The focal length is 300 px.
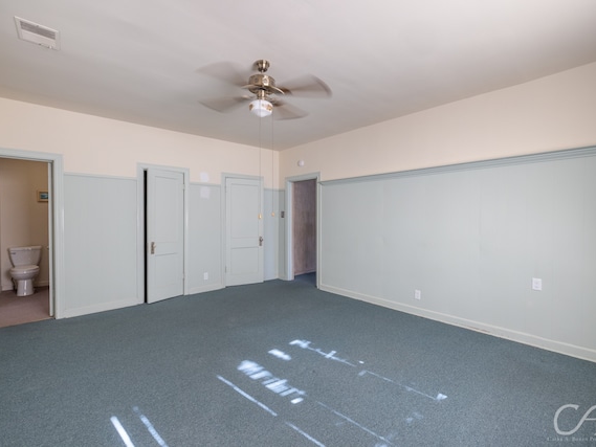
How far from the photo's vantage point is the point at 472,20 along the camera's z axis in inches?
84.8

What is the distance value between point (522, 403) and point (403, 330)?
54.7 inches

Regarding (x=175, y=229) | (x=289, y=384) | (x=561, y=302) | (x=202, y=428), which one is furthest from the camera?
(x=175, y=229)

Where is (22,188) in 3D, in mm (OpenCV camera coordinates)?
(-4950, -623, 5278)

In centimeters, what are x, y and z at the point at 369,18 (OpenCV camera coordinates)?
(49, -143, 211)

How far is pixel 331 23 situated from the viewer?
215 cm

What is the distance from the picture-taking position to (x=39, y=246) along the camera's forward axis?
5255 millimetres

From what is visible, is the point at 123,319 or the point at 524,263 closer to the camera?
the point at 524,263

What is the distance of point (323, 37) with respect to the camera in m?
2.31

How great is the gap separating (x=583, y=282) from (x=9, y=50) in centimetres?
538

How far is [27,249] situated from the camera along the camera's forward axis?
16.8ft

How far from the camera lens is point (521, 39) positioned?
7.77 feet

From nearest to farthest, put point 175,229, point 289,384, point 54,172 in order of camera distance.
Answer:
point 289,384, point 54,172, point 175,229

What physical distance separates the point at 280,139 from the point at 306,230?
2315 mm

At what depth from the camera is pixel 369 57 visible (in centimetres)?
261

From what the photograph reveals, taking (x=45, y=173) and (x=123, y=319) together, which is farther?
(x=45, y=173)

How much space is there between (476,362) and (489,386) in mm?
394

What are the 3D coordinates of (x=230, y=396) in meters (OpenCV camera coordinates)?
(-0.49, 1.26, 2.18)

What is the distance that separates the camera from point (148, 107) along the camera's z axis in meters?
3.68

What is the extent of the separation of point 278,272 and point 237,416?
430cm

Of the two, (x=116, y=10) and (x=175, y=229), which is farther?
(x=175, y=229)

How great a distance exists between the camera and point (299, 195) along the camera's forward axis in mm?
6482

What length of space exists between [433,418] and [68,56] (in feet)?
12.9
